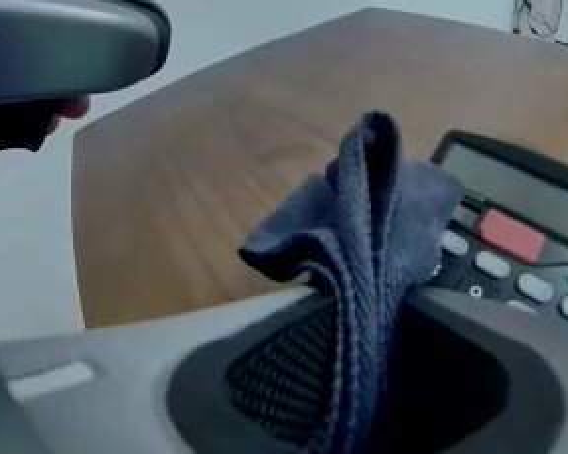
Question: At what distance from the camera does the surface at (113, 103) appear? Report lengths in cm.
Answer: 42.5 cm

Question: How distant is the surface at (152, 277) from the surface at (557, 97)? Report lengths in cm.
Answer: 39.4 cm

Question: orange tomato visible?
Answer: No

